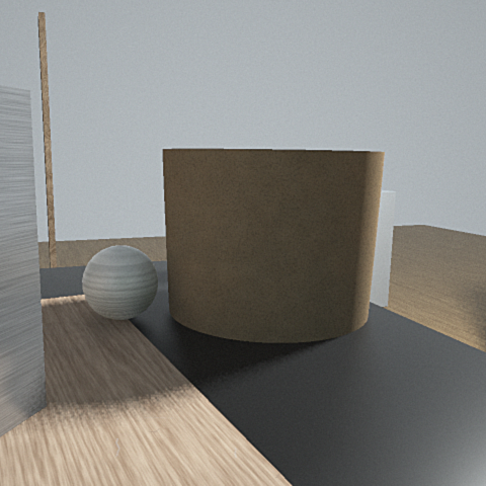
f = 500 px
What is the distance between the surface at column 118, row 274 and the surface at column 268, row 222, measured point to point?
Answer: 0.13 meters.
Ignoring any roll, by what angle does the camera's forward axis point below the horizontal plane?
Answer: 10 degrees.
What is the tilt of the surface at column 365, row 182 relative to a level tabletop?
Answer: 88 degrees.
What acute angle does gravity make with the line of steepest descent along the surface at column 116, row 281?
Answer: 15 degrees.
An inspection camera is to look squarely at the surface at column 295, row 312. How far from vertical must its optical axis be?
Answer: 88 degrees.
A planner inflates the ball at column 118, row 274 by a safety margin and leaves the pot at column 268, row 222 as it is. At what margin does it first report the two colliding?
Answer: 0.01 meters.
